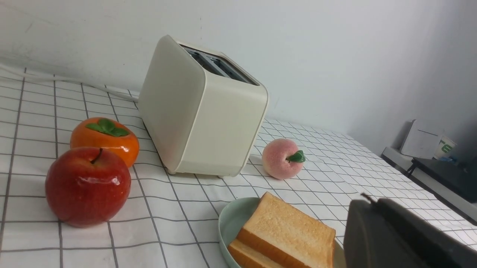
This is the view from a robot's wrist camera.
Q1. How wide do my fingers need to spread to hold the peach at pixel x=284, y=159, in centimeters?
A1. ~7.5 centimeters.

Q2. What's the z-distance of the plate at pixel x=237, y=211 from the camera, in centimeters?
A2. ~44.5 centimeters.

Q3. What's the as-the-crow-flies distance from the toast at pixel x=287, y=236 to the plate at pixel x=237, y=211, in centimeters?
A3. ~8.0 centimeters.

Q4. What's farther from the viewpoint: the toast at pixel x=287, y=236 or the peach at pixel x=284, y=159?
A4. The peach.

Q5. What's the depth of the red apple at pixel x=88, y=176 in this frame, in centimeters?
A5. ~31.1 centimeters.

